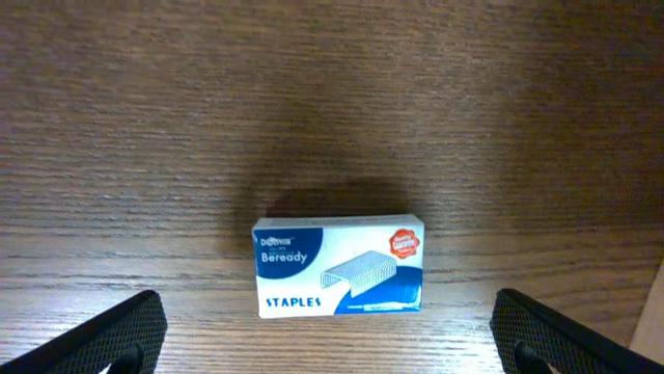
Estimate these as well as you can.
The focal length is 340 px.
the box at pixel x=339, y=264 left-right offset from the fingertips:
Right 0.3 centimeters.
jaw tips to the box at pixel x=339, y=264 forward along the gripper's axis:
1.0 centimeters.
